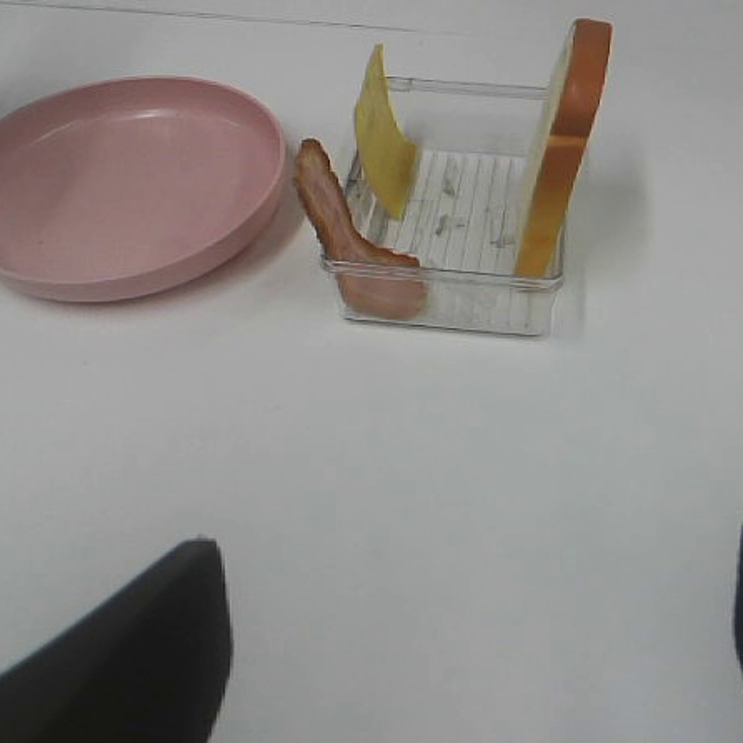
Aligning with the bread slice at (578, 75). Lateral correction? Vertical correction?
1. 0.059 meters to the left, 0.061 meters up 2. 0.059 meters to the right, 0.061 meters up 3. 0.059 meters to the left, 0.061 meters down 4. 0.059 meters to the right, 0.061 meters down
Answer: 2.
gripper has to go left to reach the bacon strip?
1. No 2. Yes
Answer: 2.
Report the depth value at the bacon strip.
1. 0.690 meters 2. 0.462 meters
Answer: 2.
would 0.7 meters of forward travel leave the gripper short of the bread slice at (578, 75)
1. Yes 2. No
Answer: 2.
